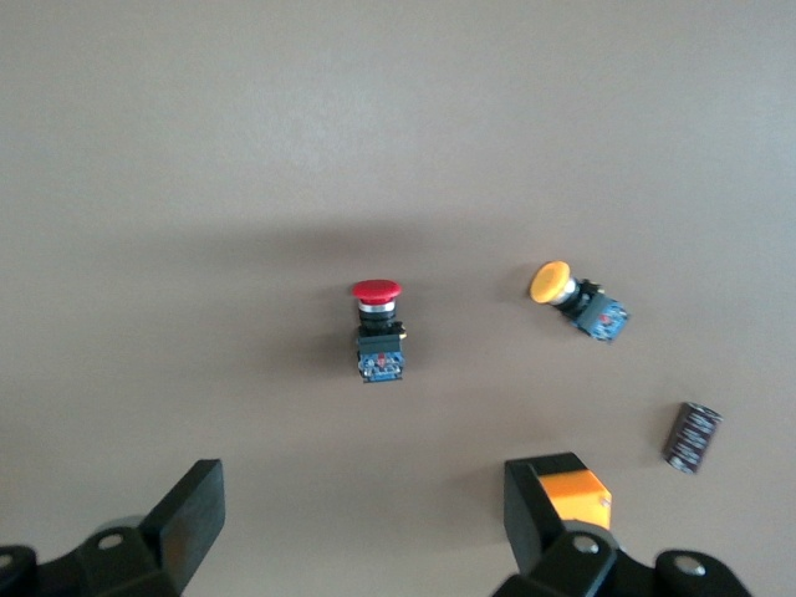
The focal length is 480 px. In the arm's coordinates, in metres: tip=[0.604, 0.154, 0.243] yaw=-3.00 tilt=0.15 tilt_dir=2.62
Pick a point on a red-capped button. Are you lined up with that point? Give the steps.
Red-capped button: at (371, 291)
Spot straight below the gripper: (350, 312)
Offset right in the picture ~ 0.017 m
Offset up in the picture ~ 0.022 m
Picture right, in the arm's axes = (cos(yaw), sin(yaw)) = (cos(-3.00), sin(-3.00)) = (-0.990, -0.141)
Picture up, in the arm's axes = (-sin(yaw), cos(yaw)) = (0.141, -0.990)
Move = offset right * picture right + offset up * picture up = 0.017 * (-0.990, -0.141) + 0.022 * (0.141, -0.990) = (-0.014, -0.024) m
Goal = tip + move = (0.604, 0.154) + (-0.014, -0.024) = (0.590, 0.130) m
Distance to move = sqrt((-0.014)**2 + (-0.024)**2) = 0.028 m
Lined up (within 0.02 m)? 0.028 >= 0.02, so no
